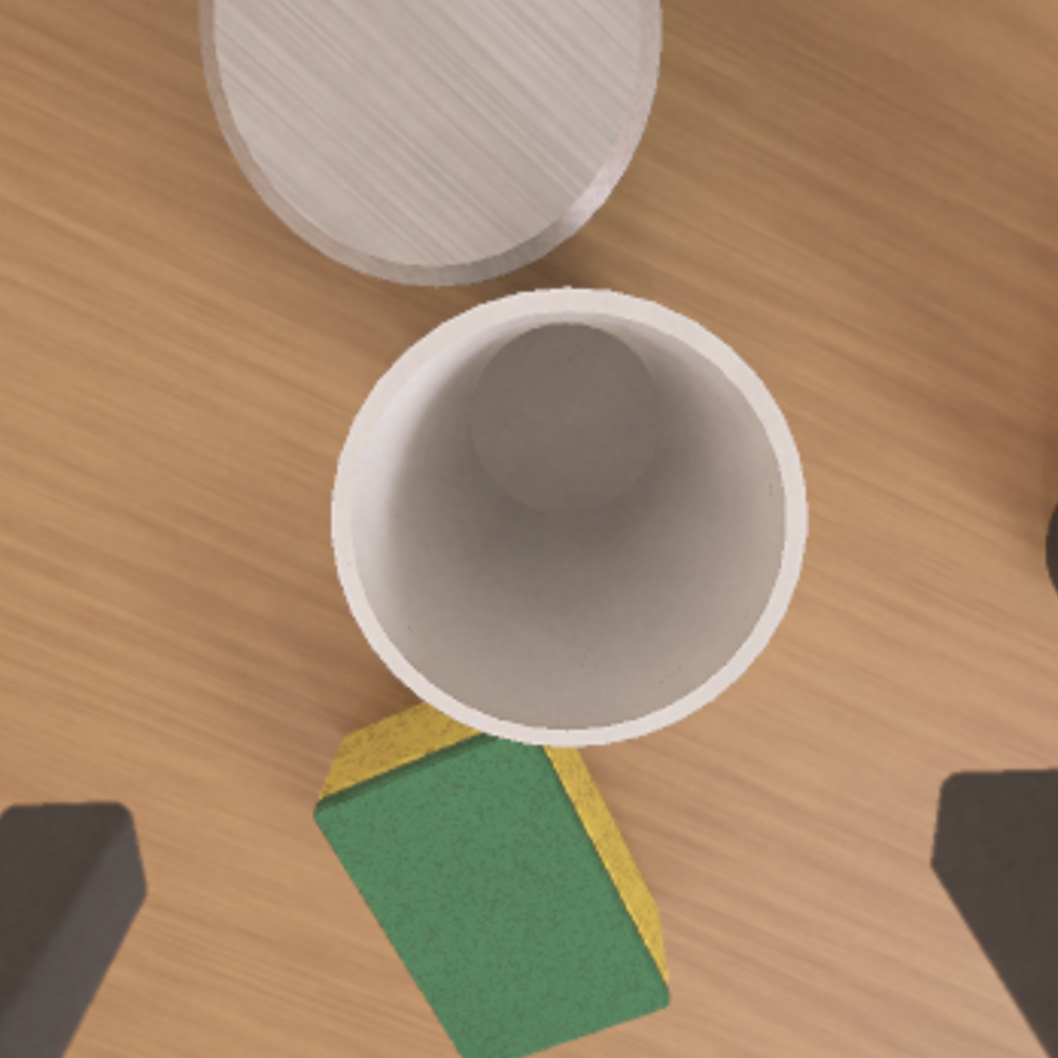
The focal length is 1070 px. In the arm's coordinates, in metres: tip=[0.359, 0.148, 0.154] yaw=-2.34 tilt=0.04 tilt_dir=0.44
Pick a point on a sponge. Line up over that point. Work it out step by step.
Sponge: pixel (494, 883)
Where the gripper would land: (552, 428)
Offset right in the image ≈ -0.016 m
Offset up in the image ≈ -0.100 m
Image right, in the arm's axes = (cos(yaw), sin(yaw)) = (cos(-2.34), sin(-2.34)) = (-0.696, -0.718)
Image up, in the arm's axes = (-sin(yaw), cos(yaw)) = (0.718, -0.696)
Move = offset right × image right + offset up × image up = -0.016 × (-0.696, -0.718) + (-0.100) × (0.718, -0.696) = (-0.061, 0.081) m
Goal = tip + move = (0.359, 0.148) + (-0.061, 0.081) = (0.298, 0.229) m
Length of the move = √((-0.061)² + 0.081²) = 0.101 m
Lined up already (within 0.02 m)? 0.101 ≥ 0.02, so no
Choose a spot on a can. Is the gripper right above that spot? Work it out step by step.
Can: pixel (430, 71)
Where the gripper would land: (552, 428)
Offset right in the image ≈ -0.020 m
Offset up in the image ≈ 0.072 m
Image right, in the arm's axes = (cos(yaw), sin(yaw)) = (cos(-2.34), sin(-2.34)) = (-0.696, -0.718)
Image up, in the arm's axes = (-sin(yaw), cos(yaw)) = (0.718, -0.696)
Move = offset right × image right + offset up × image up = -0.020 × (-0.696, -0.718) + 0.072 × (0.718, -0.696) = (0.066, -0.036) m
Goal = tip + move = (0.359, 0.148) + (0.066, -0.036) = (0.425, 0.112) m
Length of the move = √(0.066² + (-0.036)²) = 0.075 m
Lined up (within 0.02 m)? 0.075 ≥ 0.02, so no
